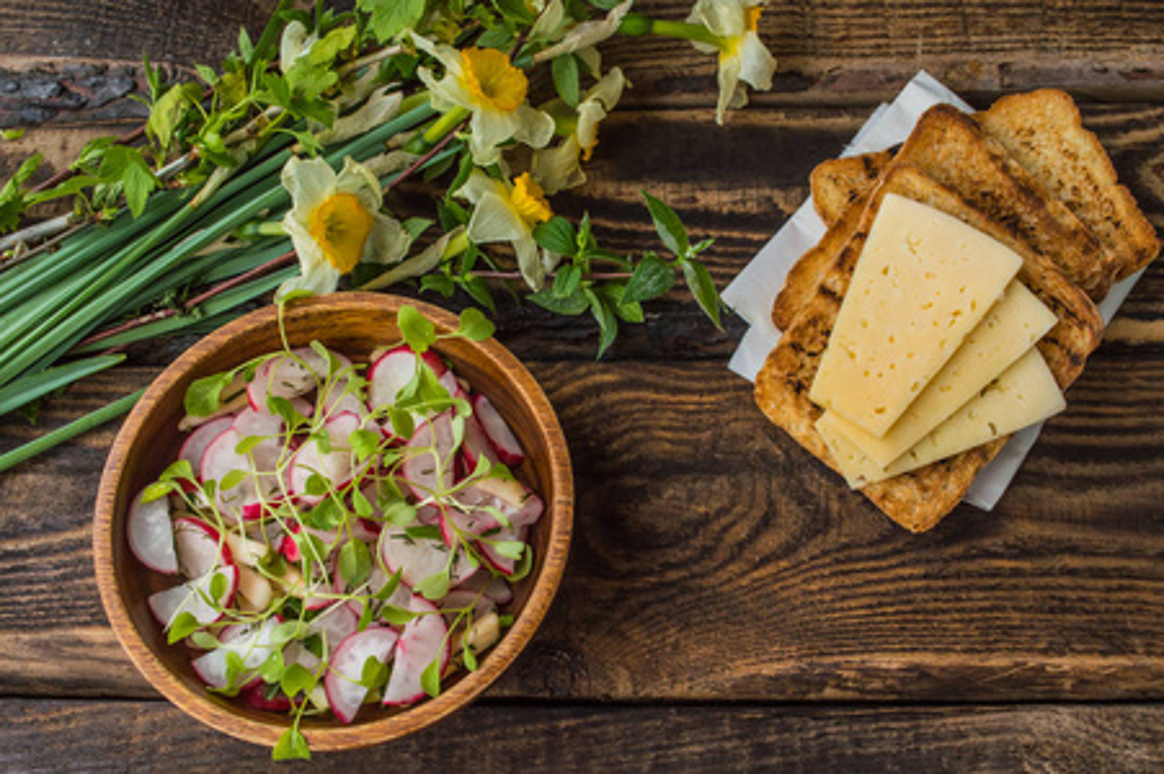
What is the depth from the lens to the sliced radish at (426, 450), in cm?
74.1
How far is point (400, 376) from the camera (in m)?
0.751
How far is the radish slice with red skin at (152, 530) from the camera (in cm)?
73.9
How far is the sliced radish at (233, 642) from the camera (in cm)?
73.4
